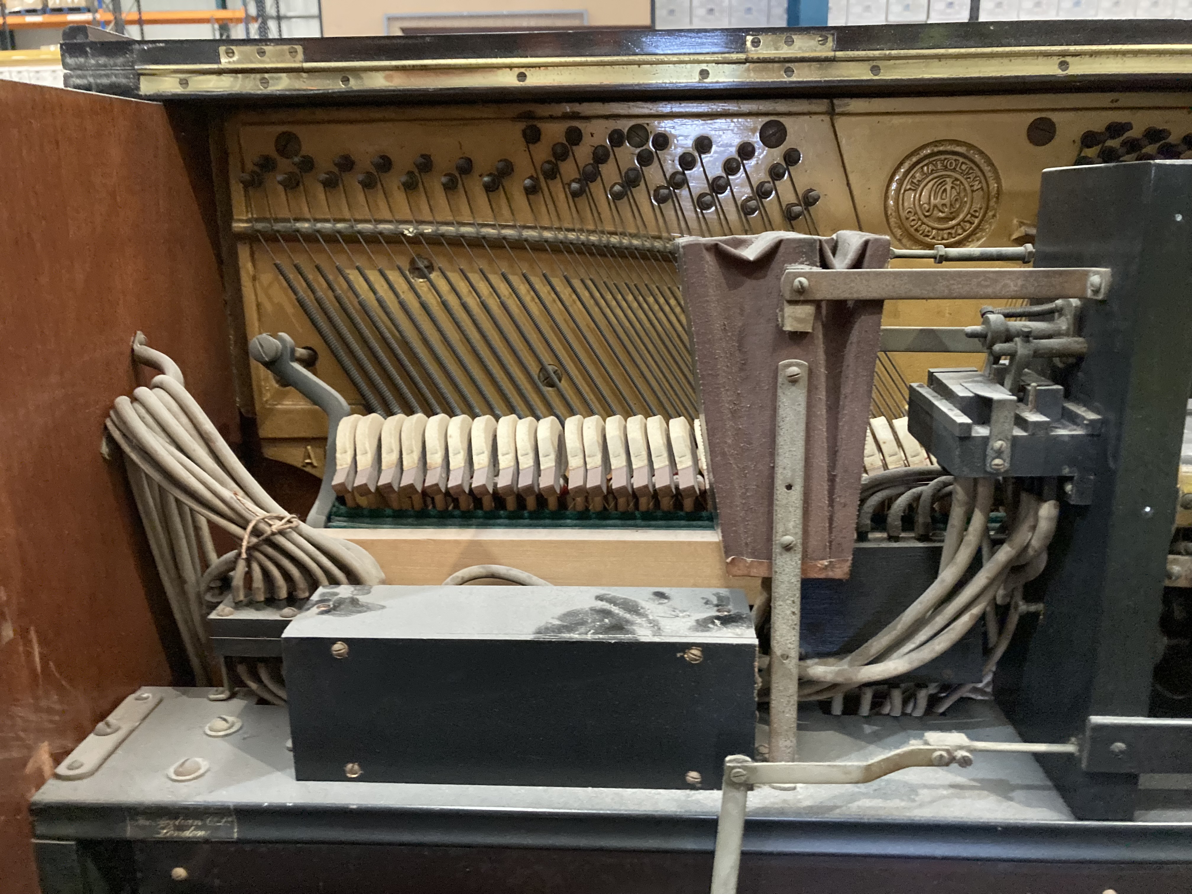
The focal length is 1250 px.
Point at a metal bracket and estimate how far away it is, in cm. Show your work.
Position in the image: (788, 553)
Opposite edges: (781, 757), (792, 360)
Span in pixels = √((792 − 781)² + (757 − 360)²) = 397 px
True span ≈ 20.2 cm
Depth = focal length × true span ÷ span in pixels = 1250 × 20.2 ÷ 397 = 63.6 cm
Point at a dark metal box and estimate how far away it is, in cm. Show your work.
Position in the image: (522, 683)
Opposite edges: (286, 683), (751, 687)
Span in pixels = √((751 − 286)² + (687 − 683)²) = 465 px
True span ≈ 24.2 cm
Depth = focal length × true span ÷ span in pixels = 1250 × 24.2 ÷ 465 = 65.1 cm
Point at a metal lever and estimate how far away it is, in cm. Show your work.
Position in the image: (312, 392)
Opposite edges: (279, 333), (324, 526)
Span in pixels = √((324 − 279)² + (526 − 333)²) = 198 px
True span ≈ 12.6 cm
Depth = focal length × true span ÷ span in pixels = 1250 × 12.6 ÷ 198 = 79.5 cm
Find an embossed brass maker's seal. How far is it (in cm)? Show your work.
Position in the image: (943, 196)
Opposite edges: (887, 222), (997, 169)
Span in pixels = √((997 − 887)² + (222 − 169)²) = 122 px
True span ≈ 8.6 cm
Depth = focal length × true span ÷ span in pixels = 1250 × 8.6 ÷ 122 = 88.1 cm
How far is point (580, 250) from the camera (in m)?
0.90
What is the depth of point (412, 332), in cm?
88.0
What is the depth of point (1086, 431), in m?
0.61
